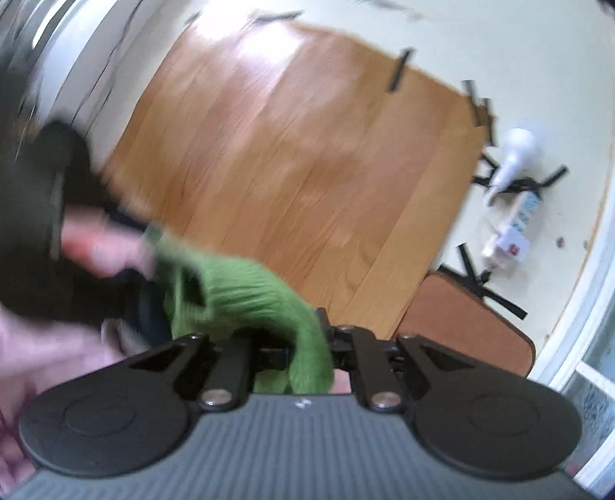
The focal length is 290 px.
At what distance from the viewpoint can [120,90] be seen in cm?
59.3

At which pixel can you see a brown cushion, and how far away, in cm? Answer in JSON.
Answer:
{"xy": [465, 327], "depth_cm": 40.5}

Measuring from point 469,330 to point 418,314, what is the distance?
0.10 meters

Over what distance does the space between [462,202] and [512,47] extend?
0.41m

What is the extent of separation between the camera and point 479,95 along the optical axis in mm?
396

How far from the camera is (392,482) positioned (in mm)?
33

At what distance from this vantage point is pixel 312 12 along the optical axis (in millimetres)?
458

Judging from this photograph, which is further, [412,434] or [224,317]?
[224,317]

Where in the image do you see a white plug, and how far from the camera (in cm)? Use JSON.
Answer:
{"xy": [511, 231], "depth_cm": 39.0}

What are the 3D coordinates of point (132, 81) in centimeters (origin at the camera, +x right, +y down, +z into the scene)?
(-49.3, -48.1, 58.0)

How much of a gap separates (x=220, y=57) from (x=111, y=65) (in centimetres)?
38.7

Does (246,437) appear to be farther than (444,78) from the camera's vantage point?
No

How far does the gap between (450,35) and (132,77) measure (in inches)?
31.68

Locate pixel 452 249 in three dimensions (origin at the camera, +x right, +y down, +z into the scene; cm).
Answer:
(22.5, -0.7, 41.5)

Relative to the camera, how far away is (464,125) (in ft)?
1.32

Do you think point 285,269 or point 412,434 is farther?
point 285,269

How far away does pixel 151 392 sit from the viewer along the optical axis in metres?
0.05

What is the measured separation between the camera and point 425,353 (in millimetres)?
76

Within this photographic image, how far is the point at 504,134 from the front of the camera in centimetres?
38.7
